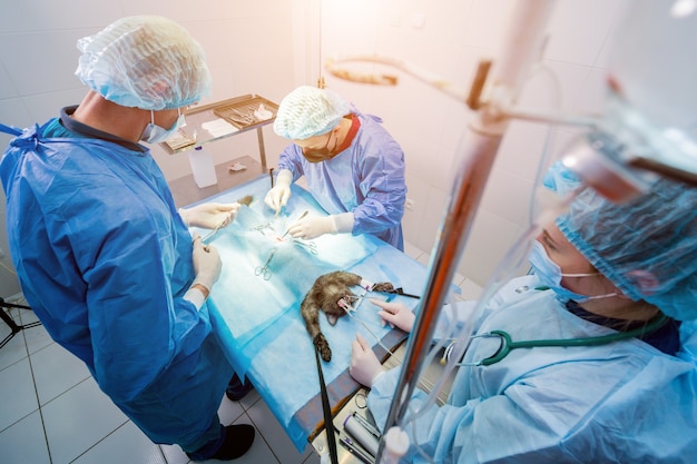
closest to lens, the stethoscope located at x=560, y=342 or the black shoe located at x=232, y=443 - The stethoscope
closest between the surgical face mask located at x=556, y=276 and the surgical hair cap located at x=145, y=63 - The surgical face mask
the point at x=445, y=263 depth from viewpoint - 30.9 centimetres
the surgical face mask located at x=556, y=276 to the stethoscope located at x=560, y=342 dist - 9.7 centimetres
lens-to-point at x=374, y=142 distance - 101.7 centimetres
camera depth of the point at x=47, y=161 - 58.7 centimetres
